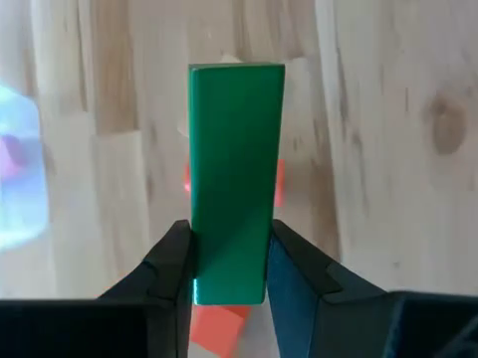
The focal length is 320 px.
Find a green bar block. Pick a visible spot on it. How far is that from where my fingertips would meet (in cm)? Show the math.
Where the fingertips would meet: pixel (229, 238), depth ≈ 11.0 cm
Green bar block: pixel (235, 90), depth ≈ 7.5 cm
Forward = object depth − fingertip depth = 7.5 − 11.0 = -3.5 cm
Right of the fingertips ≈ -0.2 cm
Down from the fingertips ≈ -4.0 cm
Straight-line distance = √(forward² + right² + down²) = √((-3.5)² + (-0.2)² + (-4.0)²) = 5.3 cm
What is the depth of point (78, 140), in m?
0.26
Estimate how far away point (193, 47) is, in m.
0.23
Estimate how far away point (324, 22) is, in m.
0.20
